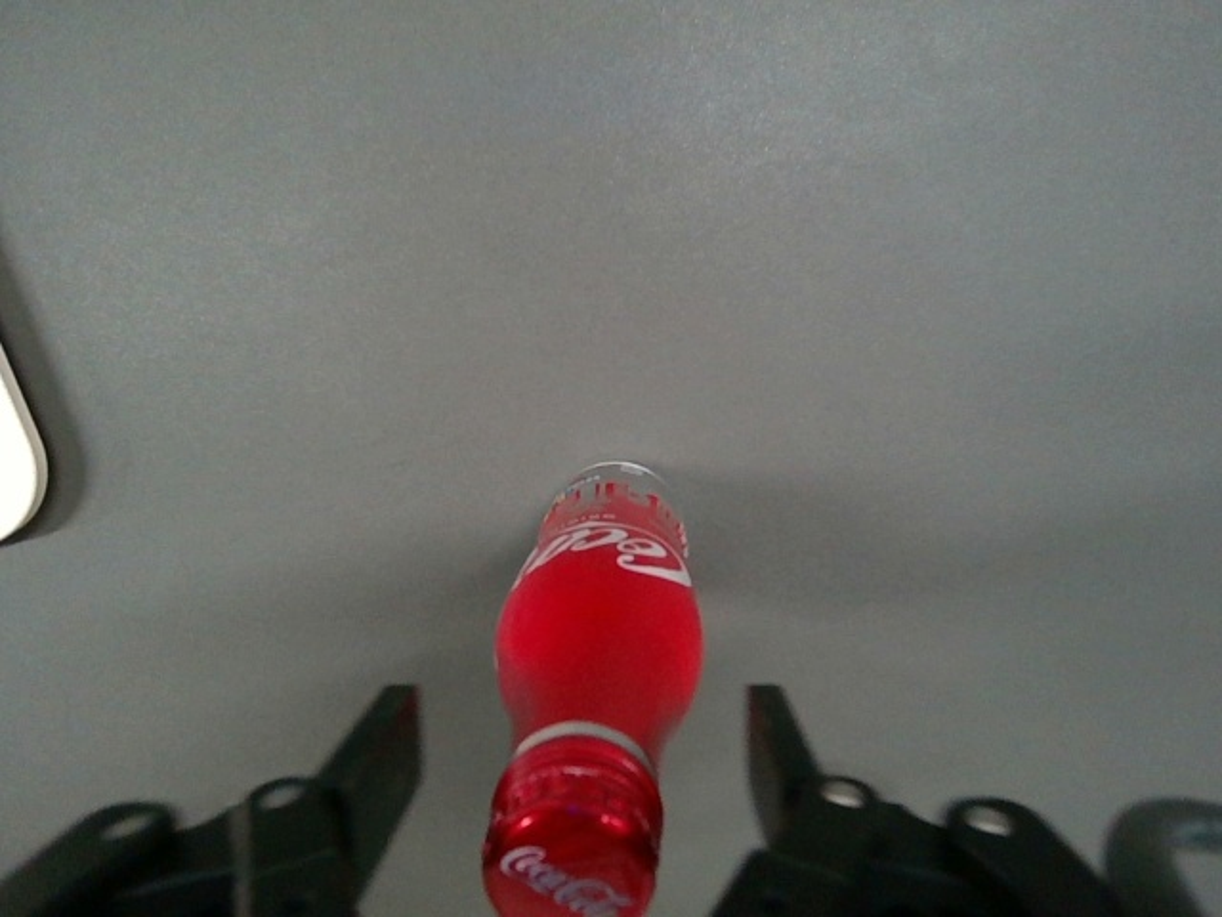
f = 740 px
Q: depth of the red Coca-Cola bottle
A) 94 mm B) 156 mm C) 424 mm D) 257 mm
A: B
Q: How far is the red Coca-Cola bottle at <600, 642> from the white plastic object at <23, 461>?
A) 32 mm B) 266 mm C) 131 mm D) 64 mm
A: B
